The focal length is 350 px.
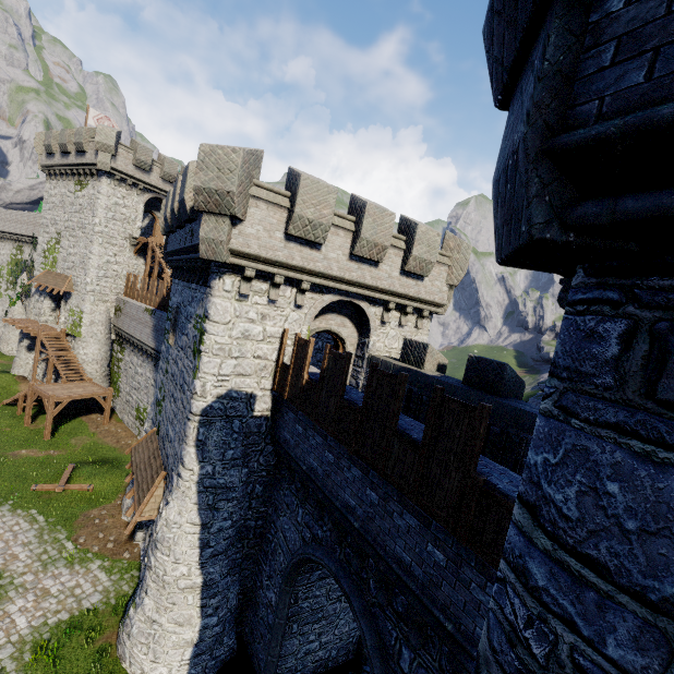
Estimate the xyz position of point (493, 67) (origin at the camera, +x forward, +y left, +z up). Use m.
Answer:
(2.96, -1.32, 2.28)

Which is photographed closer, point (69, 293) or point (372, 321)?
point (372, 321)

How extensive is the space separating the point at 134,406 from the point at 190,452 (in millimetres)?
19854

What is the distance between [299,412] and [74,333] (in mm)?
28650

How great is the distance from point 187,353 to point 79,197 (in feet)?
88.3

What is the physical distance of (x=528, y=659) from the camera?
227cm

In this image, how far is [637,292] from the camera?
204cm

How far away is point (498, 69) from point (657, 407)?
9.02ft

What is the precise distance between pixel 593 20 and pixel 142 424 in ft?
99.8

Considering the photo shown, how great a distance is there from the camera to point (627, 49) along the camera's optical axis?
181 centimetres

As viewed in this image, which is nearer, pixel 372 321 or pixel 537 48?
pixel 537 48

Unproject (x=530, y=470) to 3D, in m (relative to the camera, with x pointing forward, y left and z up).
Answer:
(2.50, -1.38, -0.95)

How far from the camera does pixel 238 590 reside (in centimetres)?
1284

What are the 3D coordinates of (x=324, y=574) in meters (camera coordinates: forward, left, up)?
(12.02, 0.44, -8.19)

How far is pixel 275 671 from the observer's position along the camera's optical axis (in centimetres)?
1134

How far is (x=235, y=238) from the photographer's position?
1039 centimetres

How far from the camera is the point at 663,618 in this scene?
178 centimetres

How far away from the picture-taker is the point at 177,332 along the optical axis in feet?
50.7

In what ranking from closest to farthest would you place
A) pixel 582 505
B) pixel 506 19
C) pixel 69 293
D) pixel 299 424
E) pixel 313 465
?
pixel 582 505
pixel 506 19
pixel 313 465
pixel 299 424
pixel 69 293

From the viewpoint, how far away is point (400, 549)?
6.89m

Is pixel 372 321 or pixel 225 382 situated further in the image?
pixel 372 321

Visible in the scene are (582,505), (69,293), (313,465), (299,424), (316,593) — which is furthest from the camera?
(69,293)

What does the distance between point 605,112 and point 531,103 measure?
15.7 inches
